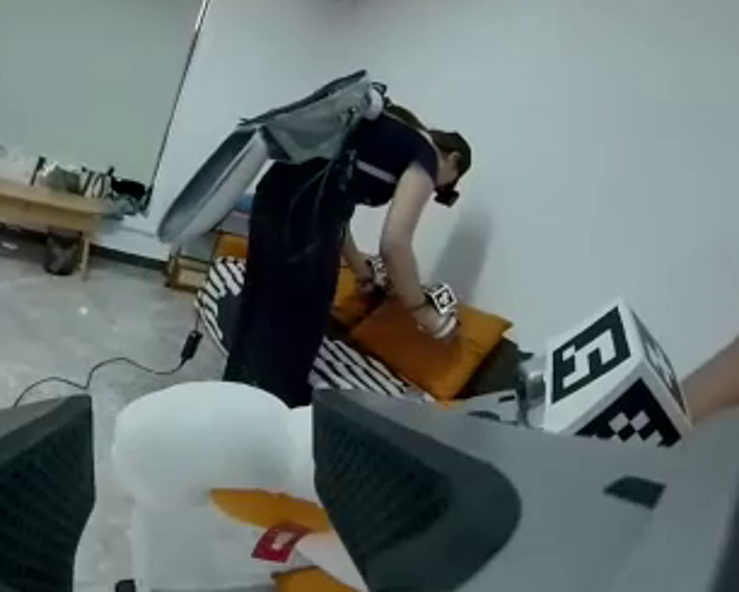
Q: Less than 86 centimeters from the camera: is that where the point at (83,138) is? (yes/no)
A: no
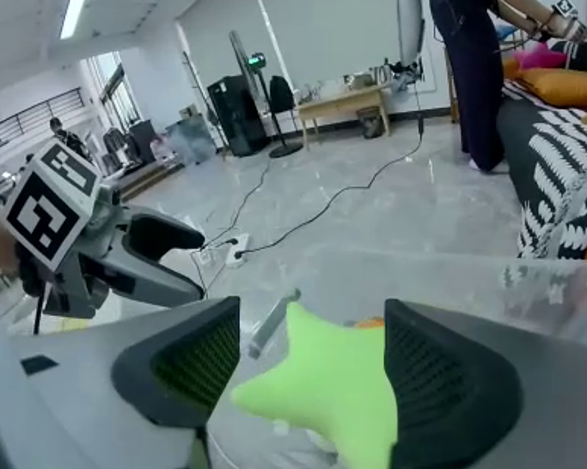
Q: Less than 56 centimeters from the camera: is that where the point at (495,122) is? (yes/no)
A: no
